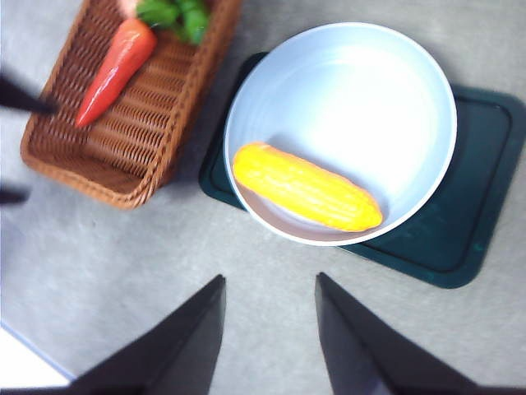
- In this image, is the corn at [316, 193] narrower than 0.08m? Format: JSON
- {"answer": true}
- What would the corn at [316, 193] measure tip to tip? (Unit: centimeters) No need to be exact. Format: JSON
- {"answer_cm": 13}
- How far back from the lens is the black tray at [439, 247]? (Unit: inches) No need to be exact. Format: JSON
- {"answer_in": 12}
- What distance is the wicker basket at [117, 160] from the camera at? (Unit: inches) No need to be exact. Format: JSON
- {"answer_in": 16}
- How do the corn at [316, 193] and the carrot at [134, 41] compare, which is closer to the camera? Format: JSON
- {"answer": "corn"}
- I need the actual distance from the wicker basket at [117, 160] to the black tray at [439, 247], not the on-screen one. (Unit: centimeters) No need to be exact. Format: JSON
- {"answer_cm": 34}
